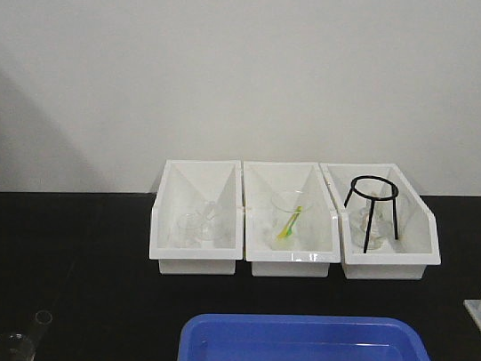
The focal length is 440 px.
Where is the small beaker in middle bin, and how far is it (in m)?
(284, 203), 0.903 m
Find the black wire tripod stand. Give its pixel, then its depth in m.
(351, 190), 0.888 m
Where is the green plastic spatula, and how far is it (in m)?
(288, 229), 0.822 m
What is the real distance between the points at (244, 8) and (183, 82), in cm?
19.0
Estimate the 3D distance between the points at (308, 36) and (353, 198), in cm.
34.5
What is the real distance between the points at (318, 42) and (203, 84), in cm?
24.4
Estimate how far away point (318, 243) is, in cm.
82.7
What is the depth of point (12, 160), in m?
0.979
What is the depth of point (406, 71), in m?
0.889
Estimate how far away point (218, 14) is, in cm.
83.9
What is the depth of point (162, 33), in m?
0.853
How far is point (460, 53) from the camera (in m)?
0.870
